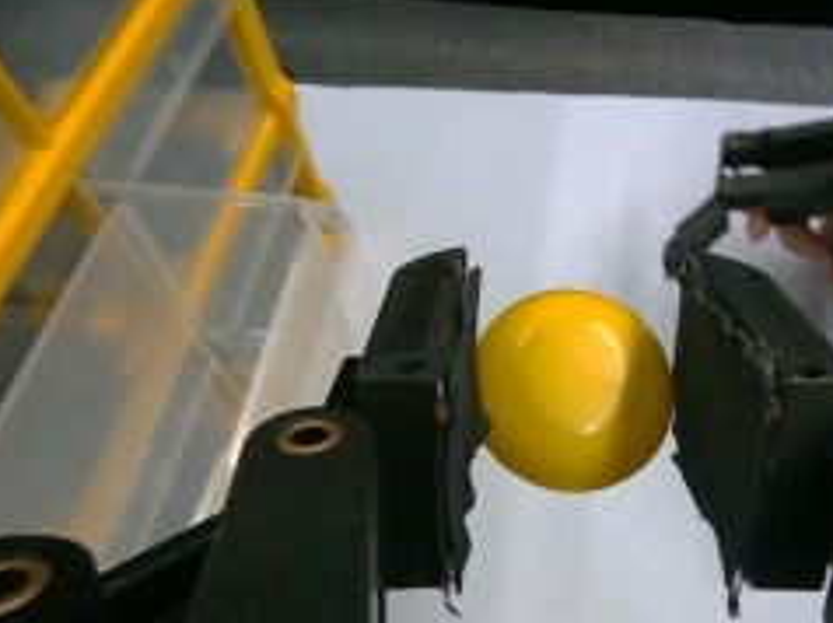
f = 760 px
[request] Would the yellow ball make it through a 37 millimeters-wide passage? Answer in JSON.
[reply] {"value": true}
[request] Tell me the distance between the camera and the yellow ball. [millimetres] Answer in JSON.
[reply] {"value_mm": 90}
